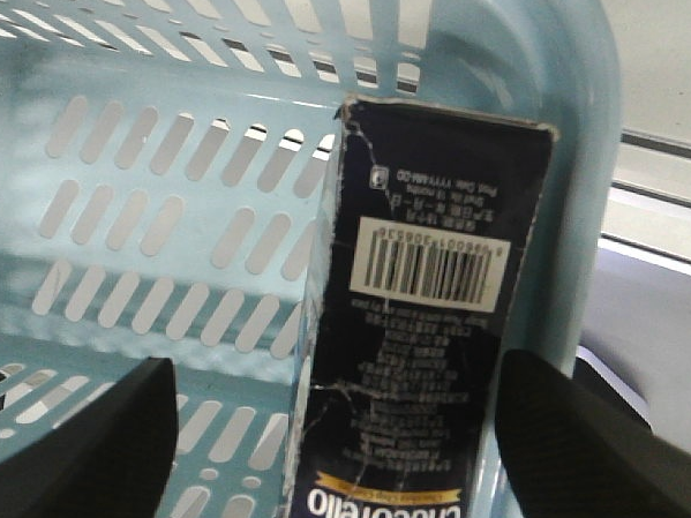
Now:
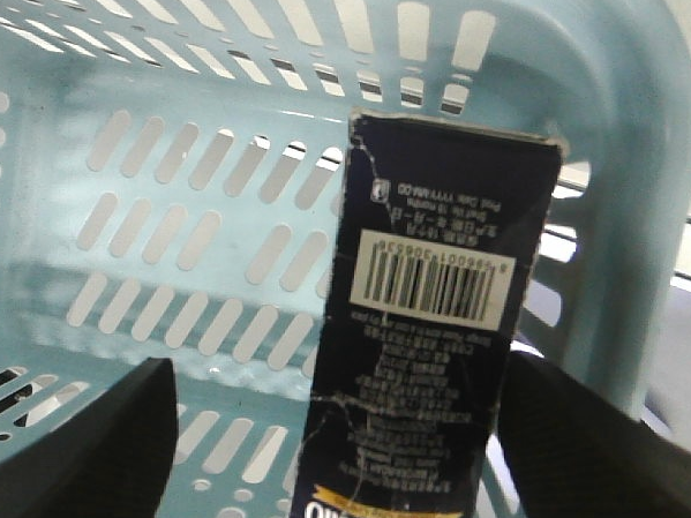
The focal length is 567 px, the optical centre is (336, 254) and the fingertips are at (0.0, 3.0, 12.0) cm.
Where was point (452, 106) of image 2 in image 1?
[408, 85]
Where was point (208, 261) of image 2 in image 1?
[172, 246]
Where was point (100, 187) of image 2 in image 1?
[61, 174]
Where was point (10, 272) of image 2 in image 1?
out of view
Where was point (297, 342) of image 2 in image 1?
[264, 324]
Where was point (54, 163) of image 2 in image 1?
[13, 150]
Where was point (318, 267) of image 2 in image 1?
[283, 248]
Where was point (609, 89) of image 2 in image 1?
[541, 65]
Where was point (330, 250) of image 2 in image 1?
[296, 233]
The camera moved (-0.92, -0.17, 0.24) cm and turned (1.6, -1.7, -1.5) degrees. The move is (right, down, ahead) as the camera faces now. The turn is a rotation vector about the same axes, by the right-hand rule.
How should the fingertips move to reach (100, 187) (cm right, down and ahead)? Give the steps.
Match in image 1: (61, 174)
Lens distortion: small
Corrected for the turn = (61, 174) rotated by (-1.6, 1.7, 1.5) degrees = (84, 184)
Parallax in x = 84 - 100 = -16 px
Pixels from centre = 84 - 336 = -252 px
Depth = (focal length * move right - pixels from centre * move ahead) / parallax = (567 * (-0.92) - (-252) * 0.24) / (-16) = (-521.64 - (-60.48)) / (-16) = -461.16 / (-16) = 28.8 cm
Right of the camera = (x - centre x) * depth / focal length = (100 - 336) * 28.8 / 567 = -12.0 cm
Down from the camera = (y - centre y) * depth / focal length = (187 - 254) * 28.8 / 567 = -3.4 cm
From the fingertips = (right, down, depth) - fingertips = (-12.0, -3.4, 28.8) - (0.0, 3.0, 12.0) = (-12.0, -6.4, 16.8) cm
Between the fingers? no
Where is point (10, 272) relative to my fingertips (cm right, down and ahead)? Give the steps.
Match in image 1: out of view, so can't triangulate
Depth by eye ≈ 29.2 cm
Right of the camera ≈ -16.6 cm
Down from the camera ≈ 0.9 cm
From the fingertips = (right, down, depth) - fingertips = (-16.6, 0.9, 29.2) - (0.0, 3.0, 12.0) = (-16.6, -2.1, 17.2) cm
Between the fingers? no
